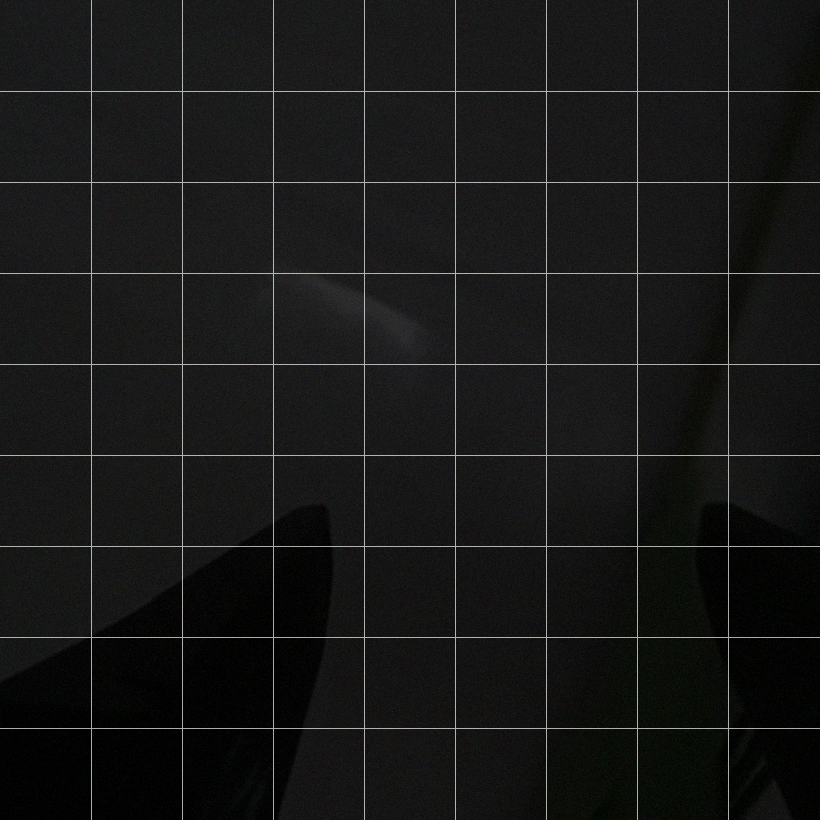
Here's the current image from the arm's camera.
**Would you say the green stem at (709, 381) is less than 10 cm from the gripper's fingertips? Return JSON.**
{"estimate": true}

